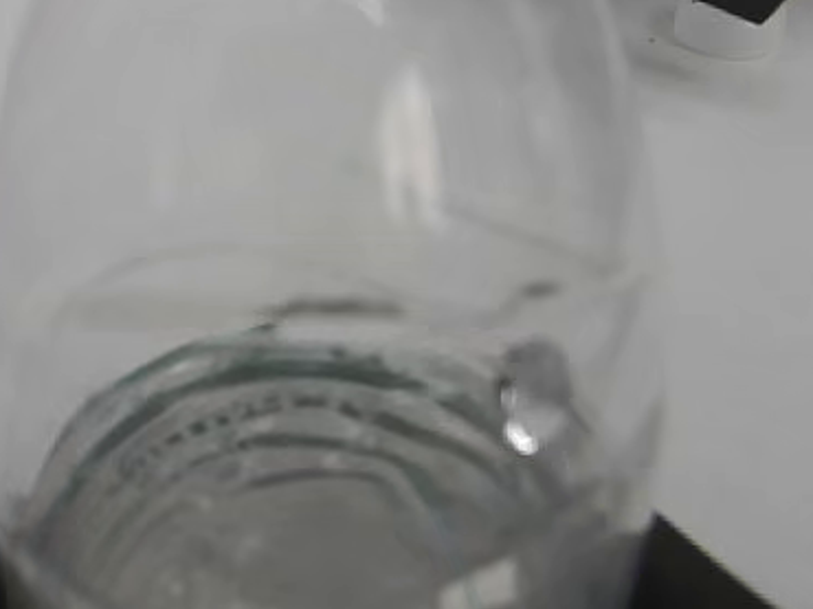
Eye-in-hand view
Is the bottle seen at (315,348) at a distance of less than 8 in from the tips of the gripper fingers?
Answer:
Yes
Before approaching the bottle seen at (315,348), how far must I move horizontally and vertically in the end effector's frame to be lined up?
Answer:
Right by 0.1 in / down by 1.1 in
